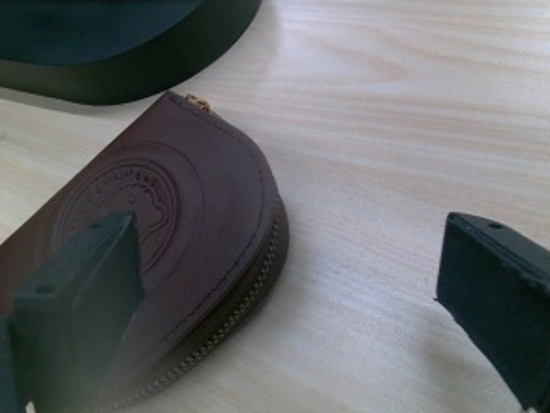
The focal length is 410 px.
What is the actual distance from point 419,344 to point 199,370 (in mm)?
71

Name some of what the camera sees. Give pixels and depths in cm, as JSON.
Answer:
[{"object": "pouch", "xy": [166, 228], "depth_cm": 13.0}, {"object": "tray", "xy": [72, 47], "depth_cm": 25.3}]

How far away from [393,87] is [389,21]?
4.2 centimetres

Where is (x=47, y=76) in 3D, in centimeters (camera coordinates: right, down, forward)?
(-12.1, -7.0, 21.0)

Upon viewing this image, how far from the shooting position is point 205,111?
0.149 m

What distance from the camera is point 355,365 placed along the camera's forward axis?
125mm

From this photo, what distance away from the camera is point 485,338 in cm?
8.4

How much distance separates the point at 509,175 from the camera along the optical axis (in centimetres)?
14.3

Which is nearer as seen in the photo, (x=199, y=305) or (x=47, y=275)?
(x=47, y=275)

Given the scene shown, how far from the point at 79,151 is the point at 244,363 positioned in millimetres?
142

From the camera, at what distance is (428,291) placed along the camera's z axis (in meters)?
0.131

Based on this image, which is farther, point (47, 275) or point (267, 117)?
point (267, 117)

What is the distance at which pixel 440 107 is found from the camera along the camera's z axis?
16.4cm

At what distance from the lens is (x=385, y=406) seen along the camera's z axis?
118mm

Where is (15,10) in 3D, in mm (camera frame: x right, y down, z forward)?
(-200, -152, 303)

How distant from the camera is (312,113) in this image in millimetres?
178

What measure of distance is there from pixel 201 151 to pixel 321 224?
0.051m
